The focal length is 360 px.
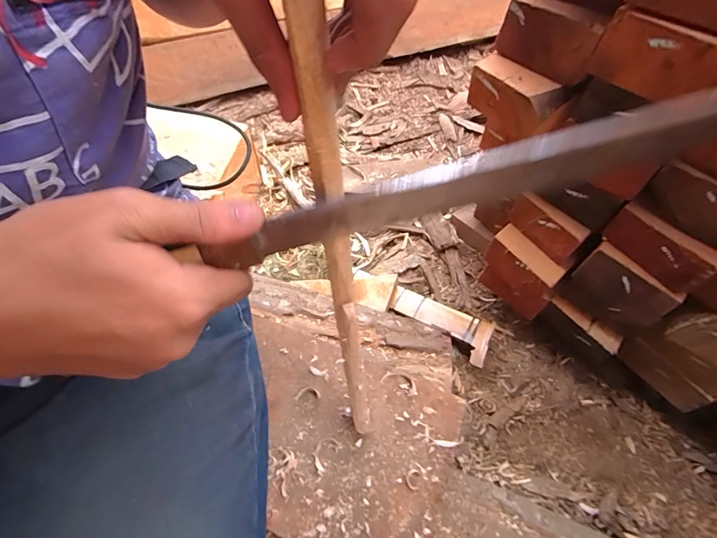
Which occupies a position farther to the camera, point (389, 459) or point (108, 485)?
point (389, 459)

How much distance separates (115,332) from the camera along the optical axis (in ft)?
0.482

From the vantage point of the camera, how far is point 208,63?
1240 mm

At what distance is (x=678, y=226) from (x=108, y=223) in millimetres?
604

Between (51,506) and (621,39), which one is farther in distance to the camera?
(621,39)

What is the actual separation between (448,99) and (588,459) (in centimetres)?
120.6

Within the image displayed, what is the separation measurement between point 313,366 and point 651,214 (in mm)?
477

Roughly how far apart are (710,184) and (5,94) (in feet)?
2.034

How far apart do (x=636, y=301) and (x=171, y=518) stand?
1.976 feet

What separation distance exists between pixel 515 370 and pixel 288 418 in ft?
1.610

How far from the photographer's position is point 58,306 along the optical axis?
136 mm

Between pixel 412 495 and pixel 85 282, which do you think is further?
pixel 412 495

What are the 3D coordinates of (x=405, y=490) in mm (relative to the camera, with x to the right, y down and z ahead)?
(46, 216, 353)

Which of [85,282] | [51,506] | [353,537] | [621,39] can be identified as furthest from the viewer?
[621,39]

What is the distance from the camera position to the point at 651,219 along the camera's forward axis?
1.539ft

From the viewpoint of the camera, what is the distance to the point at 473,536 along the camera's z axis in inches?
18.31

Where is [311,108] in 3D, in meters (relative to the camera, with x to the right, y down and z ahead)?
(-0.020, -0.067, 0.151)

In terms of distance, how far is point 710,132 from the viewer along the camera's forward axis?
40.2 cm

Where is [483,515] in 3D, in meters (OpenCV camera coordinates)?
(0.168, 0.331, 0.485)

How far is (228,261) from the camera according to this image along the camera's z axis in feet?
0.573

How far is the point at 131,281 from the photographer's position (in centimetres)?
14.4

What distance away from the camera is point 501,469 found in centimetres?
59.8

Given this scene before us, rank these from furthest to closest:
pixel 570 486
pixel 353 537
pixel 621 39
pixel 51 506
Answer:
1. pixel 570 486
2. pixel 621 39
3. pixel 353 537
4. pixel 51 506
